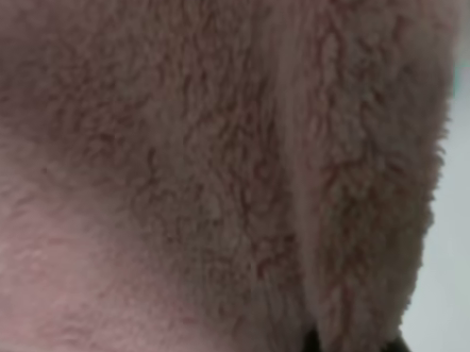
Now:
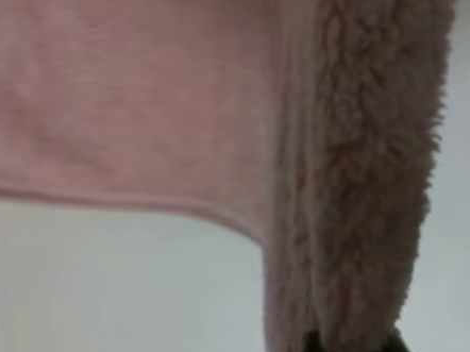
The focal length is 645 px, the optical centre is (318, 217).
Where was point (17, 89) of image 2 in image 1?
out of view
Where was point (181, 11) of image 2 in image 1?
out of view
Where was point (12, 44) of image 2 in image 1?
out of view
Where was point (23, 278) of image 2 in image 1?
out of view
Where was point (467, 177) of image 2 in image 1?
out of view
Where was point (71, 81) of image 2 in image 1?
out of view
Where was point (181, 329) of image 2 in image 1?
out of view
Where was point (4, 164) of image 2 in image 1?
out of view
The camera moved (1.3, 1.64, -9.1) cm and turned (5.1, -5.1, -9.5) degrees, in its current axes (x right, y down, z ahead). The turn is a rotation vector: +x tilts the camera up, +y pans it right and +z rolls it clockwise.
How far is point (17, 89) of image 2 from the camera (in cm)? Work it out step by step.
In image 1: out of view, so can't triangulate
Estimated depth ≈ 23.6 cm
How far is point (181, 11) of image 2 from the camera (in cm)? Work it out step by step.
In image 1: out of view, so can't triangulate
Estimated depth ≈ 22.6 cm
